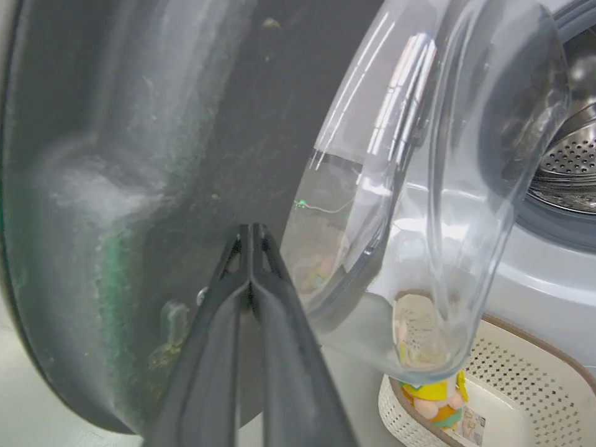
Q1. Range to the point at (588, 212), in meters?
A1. The point at (588, 212) has a depth from the camera of 0.46 m.

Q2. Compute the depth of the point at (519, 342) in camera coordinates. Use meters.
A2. Seen from the camera, the point at (519, 342) lies at a depth of 0.55 m.

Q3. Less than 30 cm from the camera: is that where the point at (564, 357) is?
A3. No

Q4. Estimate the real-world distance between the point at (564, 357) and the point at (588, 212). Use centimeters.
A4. A straight line from the point at (564, 357) to the point at (588, 212) would be 24 cm long.

